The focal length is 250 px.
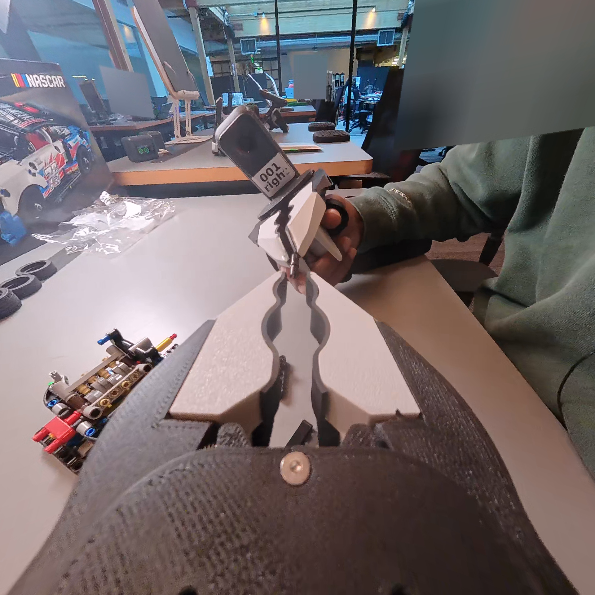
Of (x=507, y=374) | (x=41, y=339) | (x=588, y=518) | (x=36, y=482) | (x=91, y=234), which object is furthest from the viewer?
(x=91, y=234)

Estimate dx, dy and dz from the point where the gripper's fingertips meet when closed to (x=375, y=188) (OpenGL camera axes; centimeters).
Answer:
(10.8, 13.6, -19.4)

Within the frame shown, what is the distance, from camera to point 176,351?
0.08 m

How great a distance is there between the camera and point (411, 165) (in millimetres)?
1007

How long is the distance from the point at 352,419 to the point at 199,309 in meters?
0.27

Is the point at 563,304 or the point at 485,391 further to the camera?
the point at 485,391

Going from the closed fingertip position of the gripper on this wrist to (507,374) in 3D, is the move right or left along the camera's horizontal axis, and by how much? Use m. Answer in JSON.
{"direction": "right", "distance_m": 0.182}

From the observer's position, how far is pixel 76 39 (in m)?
3.62

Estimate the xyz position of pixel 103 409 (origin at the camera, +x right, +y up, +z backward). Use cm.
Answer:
(-13.8, -8.0, -17.8)

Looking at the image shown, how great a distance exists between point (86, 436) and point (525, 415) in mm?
313

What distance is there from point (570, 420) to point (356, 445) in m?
0.22

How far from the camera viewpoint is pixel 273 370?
7.6cm

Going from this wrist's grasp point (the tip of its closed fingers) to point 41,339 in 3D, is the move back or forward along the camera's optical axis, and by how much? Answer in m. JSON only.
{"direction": "forward", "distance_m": 0.122}

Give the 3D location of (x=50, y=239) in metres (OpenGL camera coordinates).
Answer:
(-0.443, 0.105, -0.449)

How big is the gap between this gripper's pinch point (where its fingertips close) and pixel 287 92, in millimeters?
5766

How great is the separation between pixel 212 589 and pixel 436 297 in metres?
0.32

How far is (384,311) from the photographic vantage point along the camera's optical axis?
0.28m

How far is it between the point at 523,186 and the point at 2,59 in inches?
29.91

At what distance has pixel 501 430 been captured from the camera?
18.2 cm

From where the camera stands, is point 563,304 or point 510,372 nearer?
point 563,304

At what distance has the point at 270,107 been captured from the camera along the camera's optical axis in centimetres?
111.6

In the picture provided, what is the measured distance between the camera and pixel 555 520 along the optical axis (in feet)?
0.47

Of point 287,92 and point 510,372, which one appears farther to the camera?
point 287,92

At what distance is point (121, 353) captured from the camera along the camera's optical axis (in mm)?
214

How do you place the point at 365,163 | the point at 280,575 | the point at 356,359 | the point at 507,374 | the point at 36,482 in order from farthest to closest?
1. the point at 365,163
2. the point at 507,374
3. the point at 36,482
4. the point at 356,359
5. the point at 280,575

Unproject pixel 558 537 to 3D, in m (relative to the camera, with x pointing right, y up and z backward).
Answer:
(0.144, -0.132, -0.138)

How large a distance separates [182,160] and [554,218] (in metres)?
0.82
